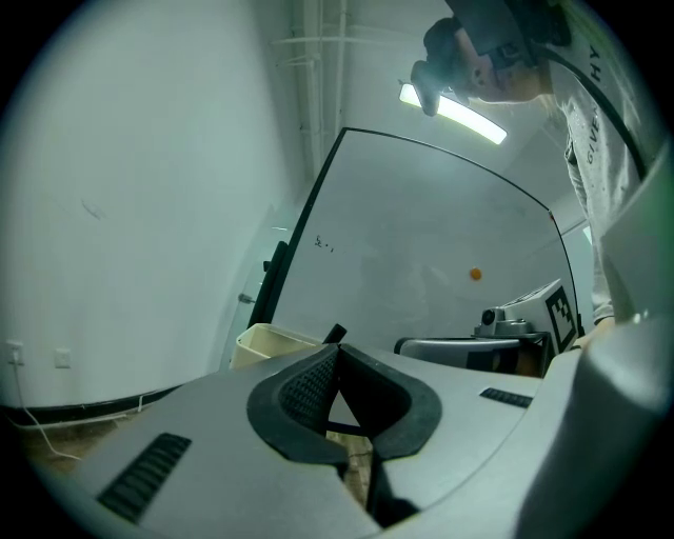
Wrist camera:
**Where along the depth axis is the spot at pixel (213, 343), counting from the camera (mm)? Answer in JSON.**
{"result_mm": 1248}

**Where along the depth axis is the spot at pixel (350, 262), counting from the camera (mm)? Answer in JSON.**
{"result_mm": 337}

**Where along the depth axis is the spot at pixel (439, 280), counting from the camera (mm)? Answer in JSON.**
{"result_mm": 323}

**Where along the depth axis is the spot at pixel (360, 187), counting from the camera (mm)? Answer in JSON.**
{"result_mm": 410}

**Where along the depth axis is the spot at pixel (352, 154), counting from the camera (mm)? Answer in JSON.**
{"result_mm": 467}

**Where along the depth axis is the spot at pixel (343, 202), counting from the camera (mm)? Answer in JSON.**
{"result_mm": 391}

